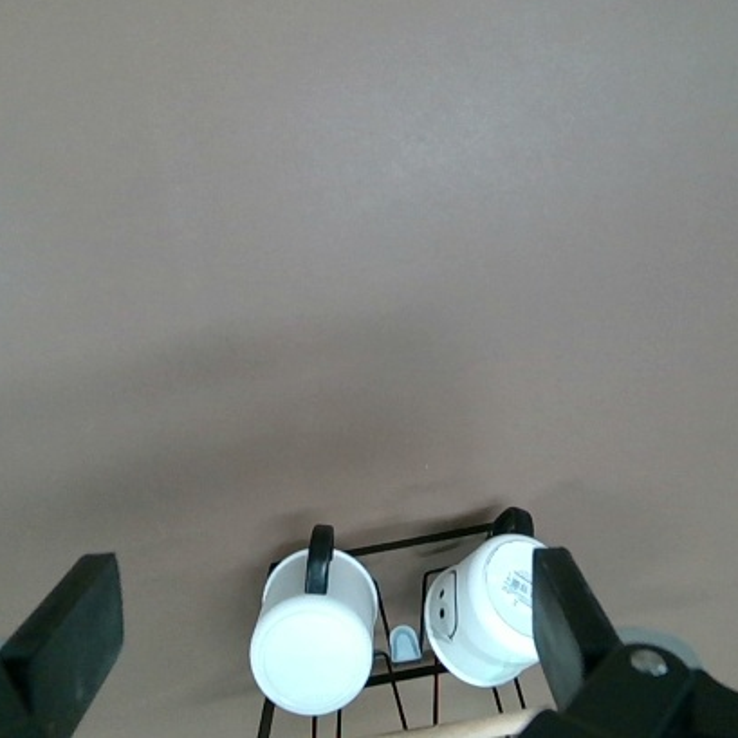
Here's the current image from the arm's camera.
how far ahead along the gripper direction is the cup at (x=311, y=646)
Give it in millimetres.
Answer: 287 millimetres
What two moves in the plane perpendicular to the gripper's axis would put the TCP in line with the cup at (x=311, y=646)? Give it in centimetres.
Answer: 2.9 centimetres left, 20.5 centimetres down
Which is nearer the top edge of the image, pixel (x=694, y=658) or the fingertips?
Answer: the fingertips
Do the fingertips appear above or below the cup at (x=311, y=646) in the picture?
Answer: above
